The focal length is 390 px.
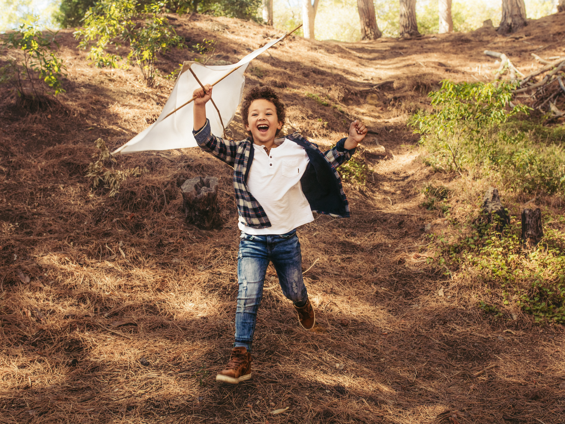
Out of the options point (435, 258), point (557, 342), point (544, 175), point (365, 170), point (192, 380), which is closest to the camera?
point (192, 380)

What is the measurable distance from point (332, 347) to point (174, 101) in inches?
86.4

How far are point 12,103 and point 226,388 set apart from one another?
18.4ft

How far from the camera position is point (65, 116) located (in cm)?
583

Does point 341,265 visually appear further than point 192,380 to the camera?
Yes

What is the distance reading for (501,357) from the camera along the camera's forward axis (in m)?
3.01

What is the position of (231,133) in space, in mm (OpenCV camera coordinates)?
(-870, -1325, 6582)

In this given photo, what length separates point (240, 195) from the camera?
2.57 m

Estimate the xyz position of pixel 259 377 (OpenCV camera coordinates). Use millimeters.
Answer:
(-162, 1147, 2703)

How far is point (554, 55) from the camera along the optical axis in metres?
10.1

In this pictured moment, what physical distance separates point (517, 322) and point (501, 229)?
113 cm

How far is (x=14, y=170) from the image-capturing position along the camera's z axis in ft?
15.5

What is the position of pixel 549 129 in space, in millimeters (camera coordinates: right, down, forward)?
(4760, -1466, 7133)

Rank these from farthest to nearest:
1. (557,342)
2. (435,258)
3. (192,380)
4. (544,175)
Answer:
1. (544,175)
2. (435,258)
3. (557,342)
4. (192,380)

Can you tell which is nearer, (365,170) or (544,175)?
(544,175)

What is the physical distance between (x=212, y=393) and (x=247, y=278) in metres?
0.78

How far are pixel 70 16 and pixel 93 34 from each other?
6170 mm

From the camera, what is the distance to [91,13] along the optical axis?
269 inches

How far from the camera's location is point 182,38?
759cm

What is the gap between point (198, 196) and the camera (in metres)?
4.50

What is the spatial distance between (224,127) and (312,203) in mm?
892

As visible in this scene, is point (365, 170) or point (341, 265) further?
point (365, 170)

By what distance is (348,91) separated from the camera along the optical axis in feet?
32.8
